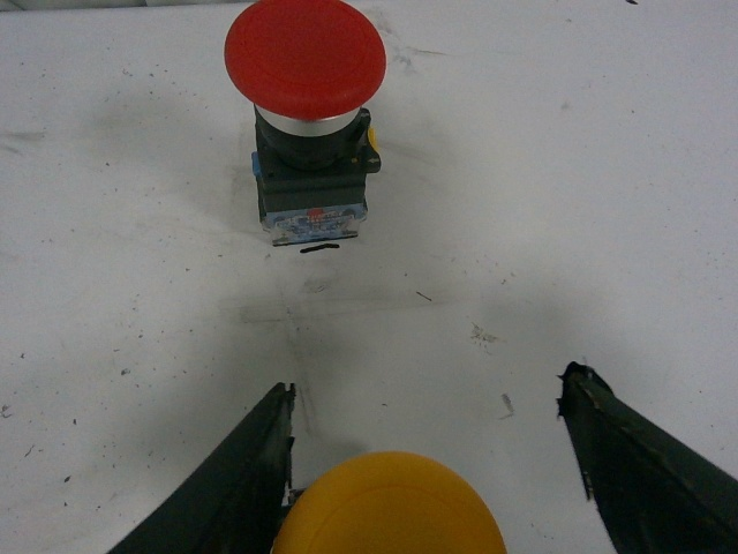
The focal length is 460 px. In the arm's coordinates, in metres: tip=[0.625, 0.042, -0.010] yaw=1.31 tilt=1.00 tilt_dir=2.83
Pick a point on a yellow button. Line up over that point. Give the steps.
Yellow button: at (390, 508)
Spot straight below the gripper: (379, 427)
Error right in the picture ≈ -0.006 m, ignoring height (the point only appears right of the landing spot because of the viewpoint)
Error up in the picture ≈ -0.025 m
Picture right, in the arm's axes = (cos(yaw), sin(yaw)) = (cos(1.31), sin(1.31)) = (0.258, 0.966)
Picture up, in the arm's axes = (-sin(yaw), cos(yaw)) = (-0.966, 0.258)
Move = error right × picture right + error up × picture up = -0.006 × (0.258, 0.966) + (-0.025) × (-0.966, 0.258) = (0.023, -0.012) m
Goal = tip + move = (0.625, 0.042) + (0.023, -0.012) = (0.648, 0.030) m
Length of the move = √(0.023² + (-0.012)²) = 0.026 m
Already lined up (within 0.02 m)? 0.026 ≥ 0.02, so no
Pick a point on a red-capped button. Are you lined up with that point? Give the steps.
Red-capped button: at (306, 59)
Spot straight below the gripper: (379, 427)
Error right in the picture ≈ -0.026 m
Error up in the picture ≈ 0.071 m
Picture right, in the arm's axes = (cos(yaw), sin(yaw)) = (cos(1.31), sin(1.31)) = (0.258, 0.966)
Picture up, in the arm's axes = (-sin(yaw), cos(yaw)) = (-0.966, 0.258)
Move = error right × picture right + error up × picture up = -0.026 × (0.258, 0.966) + 0.071 × (-0.966, 0.258) = (-0.075, -0.007) m
Goal = tip + move = (0.625, 0.042) + (-0.075, -0.007) = (0.550, 0.035) m
Length of the move = √((-0.075)² + (-0.007)²) = 0.075 m
Lined up (within 0.02 m)? 0.075 ≥ 0.02, so no
